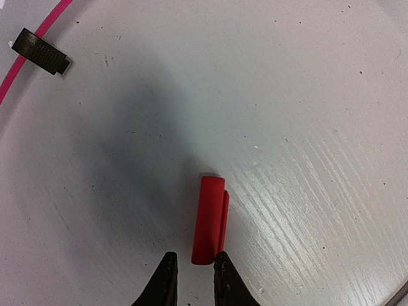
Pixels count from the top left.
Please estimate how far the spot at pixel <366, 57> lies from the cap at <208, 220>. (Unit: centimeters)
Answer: 14.0 centimeters.
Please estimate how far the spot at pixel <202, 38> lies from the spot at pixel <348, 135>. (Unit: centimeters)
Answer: 9.7 centimeters.
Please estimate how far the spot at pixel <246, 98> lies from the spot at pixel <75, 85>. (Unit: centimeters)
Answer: 9.8 centimeters.
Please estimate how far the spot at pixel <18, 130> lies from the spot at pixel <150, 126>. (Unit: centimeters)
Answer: 9.8 centimeters.
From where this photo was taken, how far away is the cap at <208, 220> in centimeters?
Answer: 9.3 centimeters.
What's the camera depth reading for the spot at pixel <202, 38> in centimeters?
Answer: 10.9 centimeters.
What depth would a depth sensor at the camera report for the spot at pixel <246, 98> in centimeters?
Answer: 10.5 centimeters.
